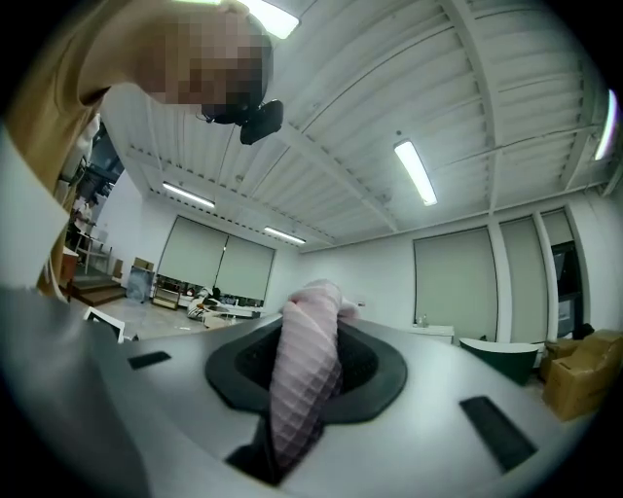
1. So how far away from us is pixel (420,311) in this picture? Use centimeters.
Pixel (420,311) sits about 228.1 cm away.
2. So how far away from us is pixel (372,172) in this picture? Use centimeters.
Around 183.6 cm.
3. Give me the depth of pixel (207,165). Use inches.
Estimated at 79.0 in.
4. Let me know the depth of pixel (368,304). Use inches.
It's 121.9 in away.
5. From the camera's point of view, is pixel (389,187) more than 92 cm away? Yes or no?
Yes
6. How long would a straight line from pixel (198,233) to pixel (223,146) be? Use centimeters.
My estimate is 338.7 cm.
